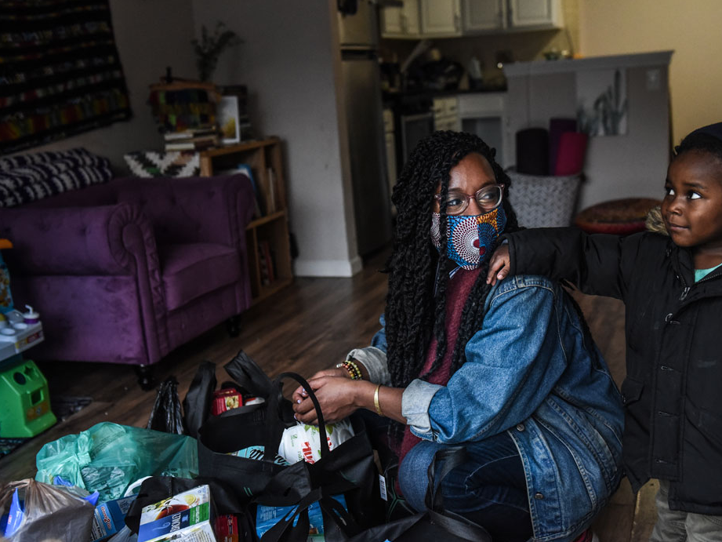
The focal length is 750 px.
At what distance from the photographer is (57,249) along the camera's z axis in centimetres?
274

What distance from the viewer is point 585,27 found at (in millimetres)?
7181

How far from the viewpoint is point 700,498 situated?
125 cm

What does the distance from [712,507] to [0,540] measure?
1203 mm

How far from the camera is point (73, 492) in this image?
1.59 metres

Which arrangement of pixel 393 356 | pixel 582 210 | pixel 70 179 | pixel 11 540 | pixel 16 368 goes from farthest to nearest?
pixel 582 210 → pixel 70 179 → pixel 16 368 → pixel 393 356 → pixel 11 540

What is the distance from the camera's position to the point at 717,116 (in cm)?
671

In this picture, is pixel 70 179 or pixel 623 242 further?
pixel 70 179

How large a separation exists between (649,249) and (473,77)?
6033 millimetres

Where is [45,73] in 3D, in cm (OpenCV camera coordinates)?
(-141, -89, 341)

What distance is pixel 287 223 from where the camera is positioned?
4.41 meters

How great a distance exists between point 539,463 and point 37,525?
934mm

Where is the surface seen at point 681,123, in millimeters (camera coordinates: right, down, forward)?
(2909, -1337, 6761)

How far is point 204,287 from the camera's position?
3129 millimetres

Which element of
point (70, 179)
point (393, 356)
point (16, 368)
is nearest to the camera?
point (393, 356)

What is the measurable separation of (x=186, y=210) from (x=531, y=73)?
190 cm

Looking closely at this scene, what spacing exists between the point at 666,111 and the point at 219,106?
2339mm

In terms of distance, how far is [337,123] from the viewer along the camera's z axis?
14.5 ft

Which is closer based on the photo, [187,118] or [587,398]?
[587,398]

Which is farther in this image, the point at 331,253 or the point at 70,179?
the point at 331,253

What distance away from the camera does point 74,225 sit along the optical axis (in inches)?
107

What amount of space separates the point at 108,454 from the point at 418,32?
18.8 feet

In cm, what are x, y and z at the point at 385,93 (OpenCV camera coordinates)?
(18, -131, 556)
